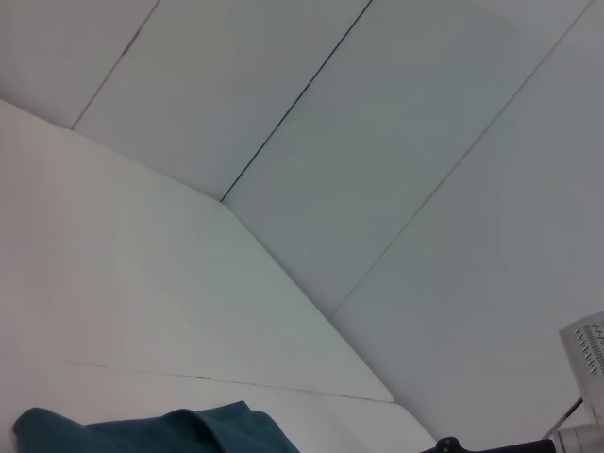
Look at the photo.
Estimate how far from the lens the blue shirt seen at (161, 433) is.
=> 43.8 cm
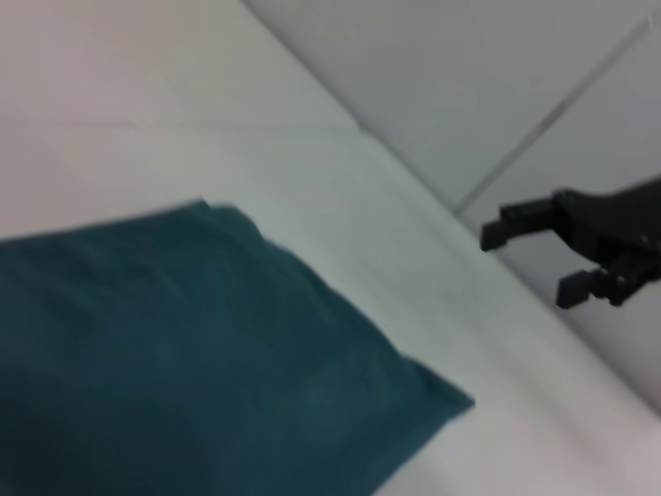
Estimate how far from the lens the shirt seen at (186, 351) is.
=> 37.0 cm
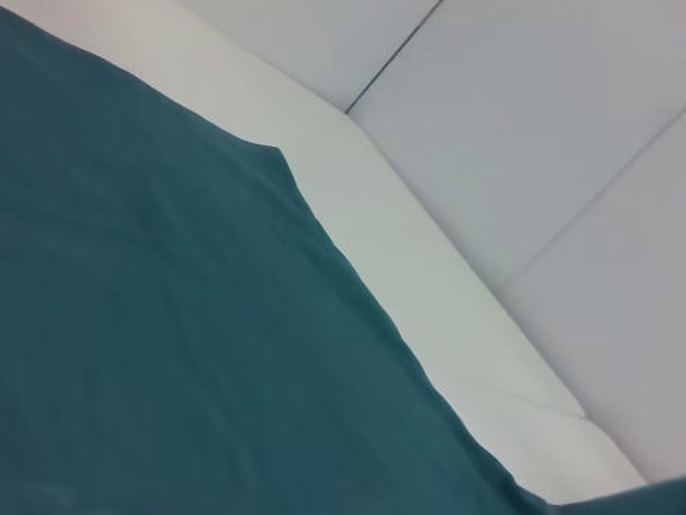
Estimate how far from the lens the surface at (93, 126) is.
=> 57.6 cm
